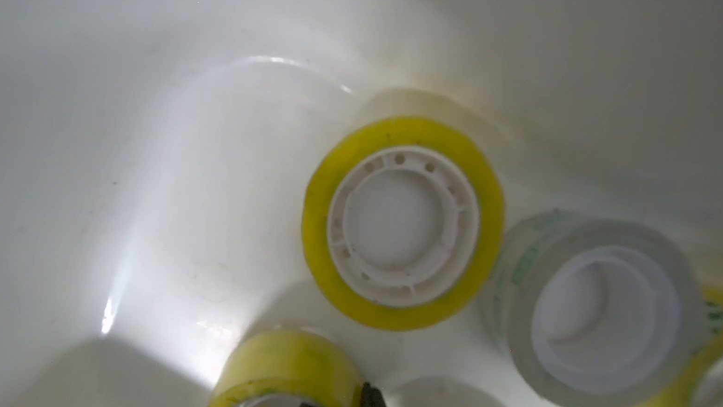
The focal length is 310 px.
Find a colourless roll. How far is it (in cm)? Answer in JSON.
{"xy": [591, 301], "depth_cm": 9.1}
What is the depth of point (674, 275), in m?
0.074
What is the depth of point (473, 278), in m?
0.076
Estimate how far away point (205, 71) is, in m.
0.079
